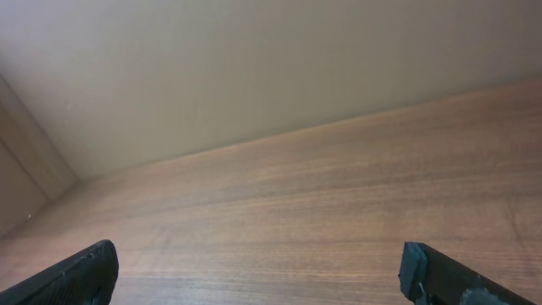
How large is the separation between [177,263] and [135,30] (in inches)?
20.61

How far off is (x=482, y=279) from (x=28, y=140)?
1.148 metres

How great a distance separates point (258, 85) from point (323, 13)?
19.8 centimetres

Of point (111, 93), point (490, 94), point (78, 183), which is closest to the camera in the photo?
point (490, 94)

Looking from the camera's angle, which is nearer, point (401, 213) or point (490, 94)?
point (401, 213)

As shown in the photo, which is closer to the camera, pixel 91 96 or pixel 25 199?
pixel 91 96

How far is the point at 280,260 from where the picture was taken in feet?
1.162

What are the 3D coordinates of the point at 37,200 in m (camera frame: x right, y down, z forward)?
(-0.717, 0.146, 0.896)

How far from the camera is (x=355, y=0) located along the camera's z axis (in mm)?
514

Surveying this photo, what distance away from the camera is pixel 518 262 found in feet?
0.832

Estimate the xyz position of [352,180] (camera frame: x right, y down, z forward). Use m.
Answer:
(0.116, 0.040, 0.434)

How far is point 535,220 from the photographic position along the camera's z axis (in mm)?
279

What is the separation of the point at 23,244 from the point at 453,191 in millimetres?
894

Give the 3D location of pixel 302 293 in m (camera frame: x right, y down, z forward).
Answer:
(0.031, 0.141, 0.304)

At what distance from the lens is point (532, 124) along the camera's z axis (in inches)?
15.46

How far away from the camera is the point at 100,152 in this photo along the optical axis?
36.00 inches

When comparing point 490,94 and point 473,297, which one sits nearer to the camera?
point 473,297

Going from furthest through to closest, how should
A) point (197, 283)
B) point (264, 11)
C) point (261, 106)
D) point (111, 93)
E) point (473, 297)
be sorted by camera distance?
point (111, 93), point (261, 106), point (264, 11), point (197, 283), point (473, 297)

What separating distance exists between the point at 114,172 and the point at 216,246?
2.161 feet

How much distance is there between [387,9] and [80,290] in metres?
0.573

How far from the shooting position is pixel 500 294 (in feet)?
0.211

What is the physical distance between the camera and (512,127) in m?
0.402

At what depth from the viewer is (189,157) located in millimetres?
784
